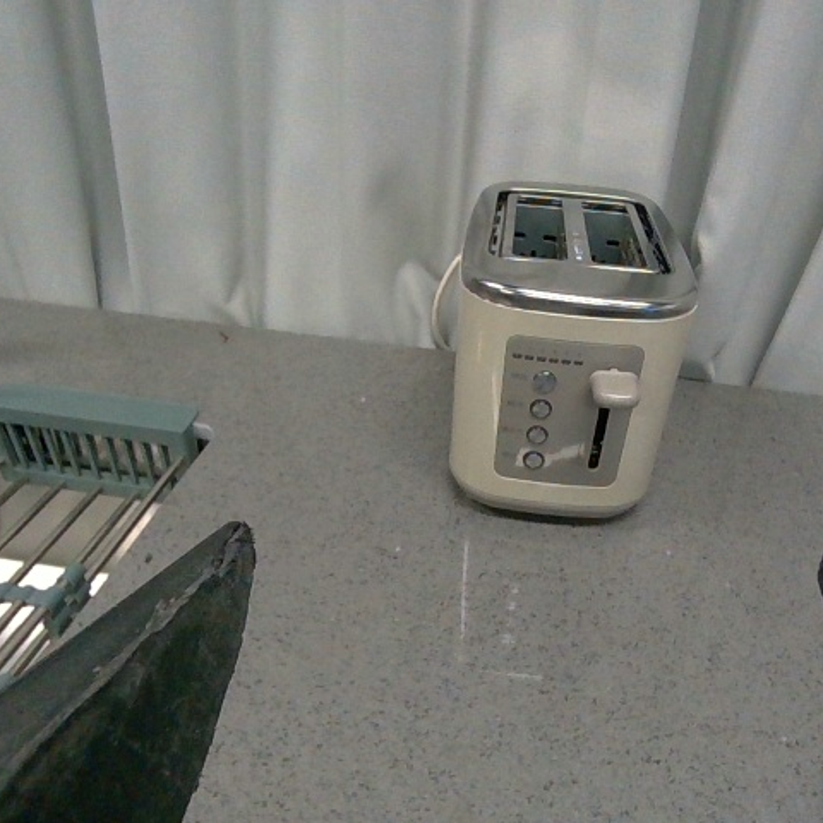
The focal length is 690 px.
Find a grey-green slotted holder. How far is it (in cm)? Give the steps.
Position in the image: (84, 441)
Edge pixels: (77, 489), (90, 392)
Span in the image = √((90 − 77)² + (489 − 392)²) = 98 px
True span ≈ 8.6 cm
Depth = focal length × true span / span in the image = 690 × 8.6 / 98 = 60.6 cm
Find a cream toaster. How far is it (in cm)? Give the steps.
Position in the image: (576, 287)
Edge pixels: (457, 339), (679, 362)
Span in the image = √((679 − 457)² + (362 − 339)²) = 223 px
True span ≈ 13.9 cm
Depth = focal length × true span / span in the image = 690 × 13.9 / 223 = 43.0 cm
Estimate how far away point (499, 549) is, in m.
0.472
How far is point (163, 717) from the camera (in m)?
0.075
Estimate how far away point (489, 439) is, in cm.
45.6
